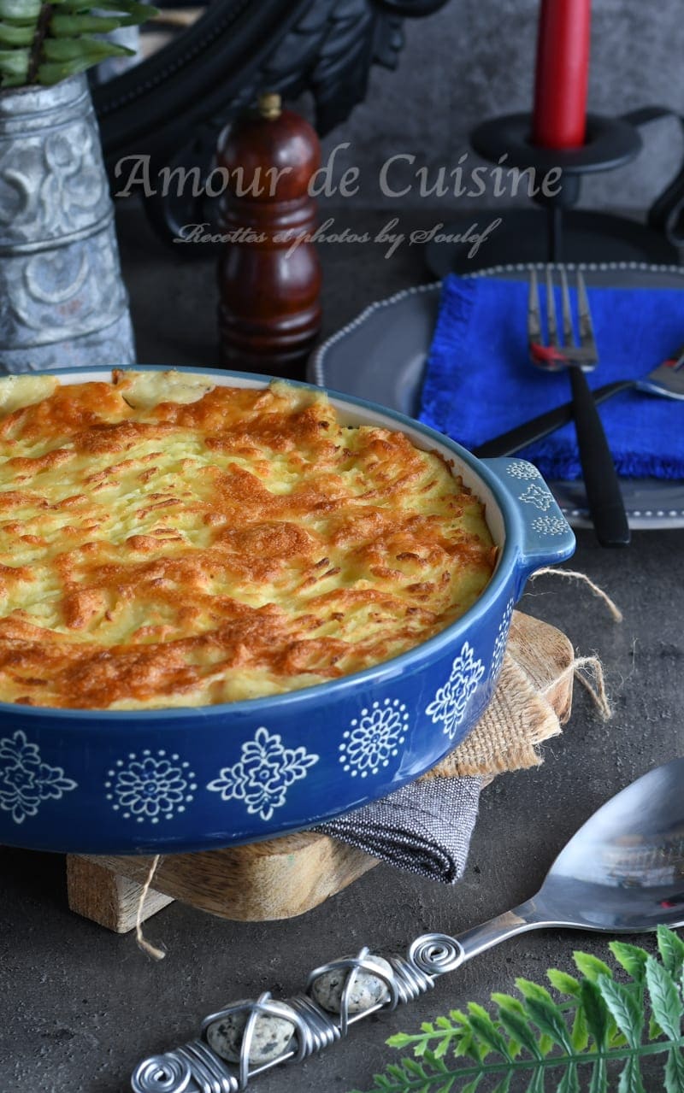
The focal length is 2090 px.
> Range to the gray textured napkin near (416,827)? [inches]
34
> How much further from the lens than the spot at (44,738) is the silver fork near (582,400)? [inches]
14
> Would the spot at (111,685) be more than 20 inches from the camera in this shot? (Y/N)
Y
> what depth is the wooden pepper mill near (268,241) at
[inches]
47
